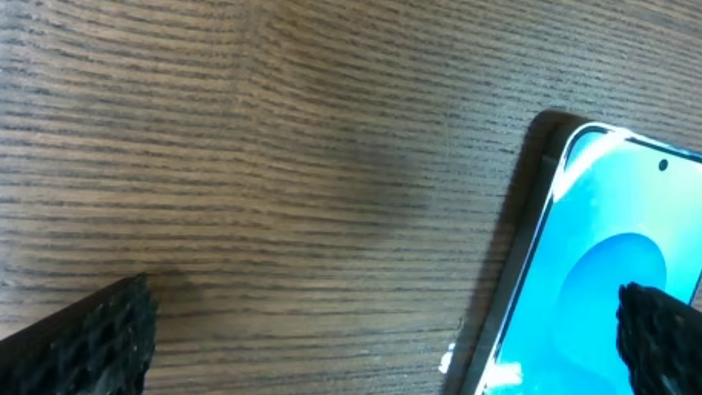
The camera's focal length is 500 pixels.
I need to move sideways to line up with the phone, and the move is 6.6 centimetres to the right.
